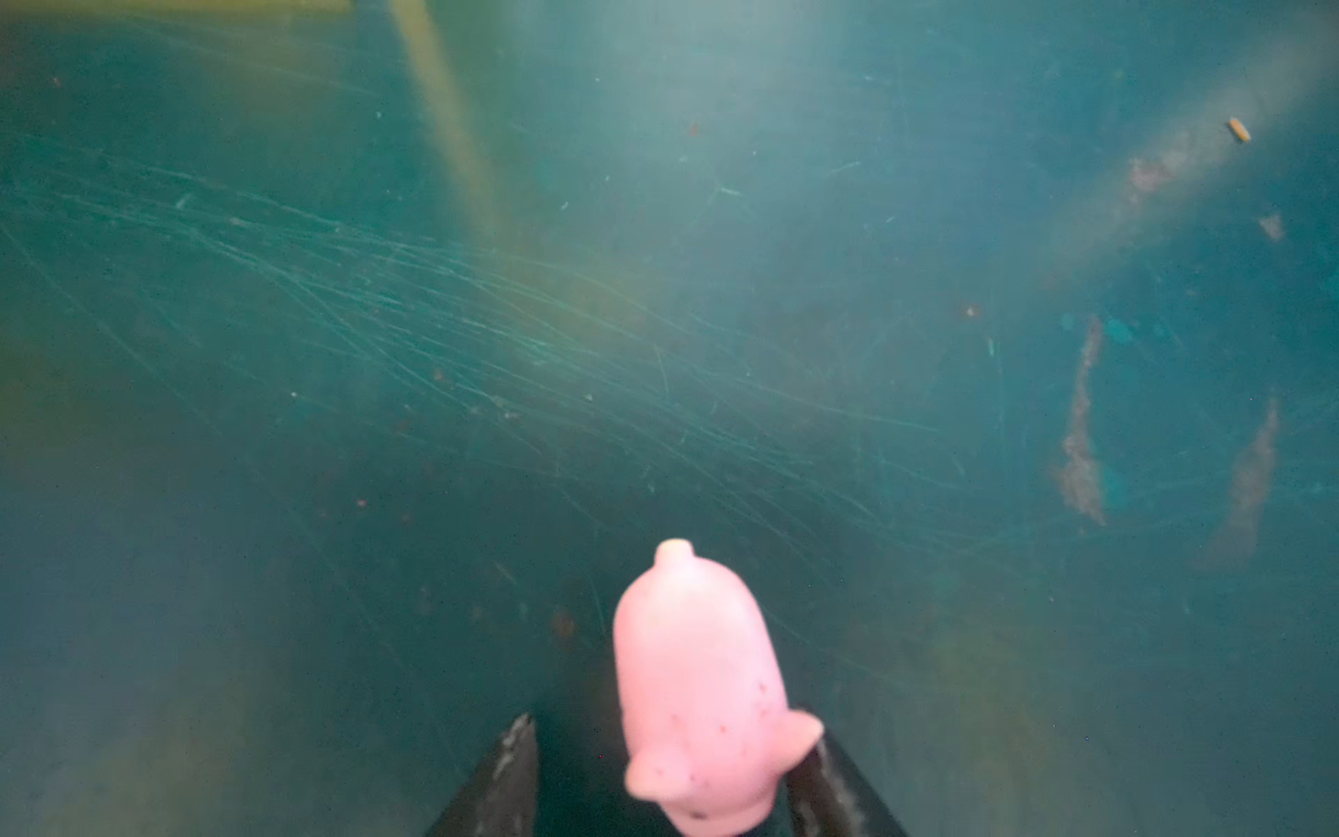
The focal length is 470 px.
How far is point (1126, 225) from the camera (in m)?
0.143
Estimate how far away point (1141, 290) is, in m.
0.137
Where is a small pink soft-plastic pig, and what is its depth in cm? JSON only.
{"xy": [713, 730], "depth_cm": 7.4}
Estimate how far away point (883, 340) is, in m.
0.126
